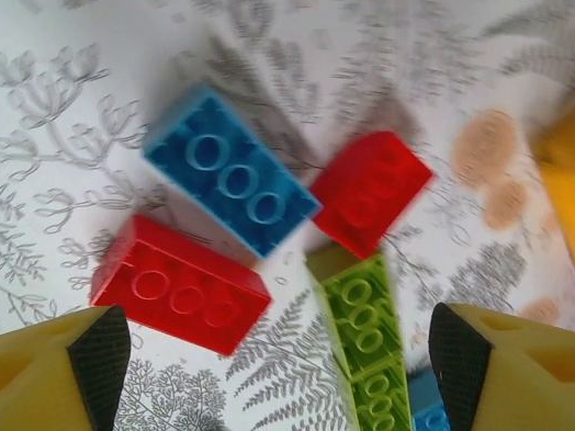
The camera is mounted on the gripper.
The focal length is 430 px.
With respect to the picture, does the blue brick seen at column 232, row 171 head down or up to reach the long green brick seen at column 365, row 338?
Down
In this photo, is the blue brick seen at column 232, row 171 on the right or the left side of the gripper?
Left
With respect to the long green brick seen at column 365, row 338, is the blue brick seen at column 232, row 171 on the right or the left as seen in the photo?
Left
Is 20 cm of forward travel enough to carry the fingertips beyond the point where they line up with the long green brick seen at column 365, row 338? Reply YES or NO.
YES
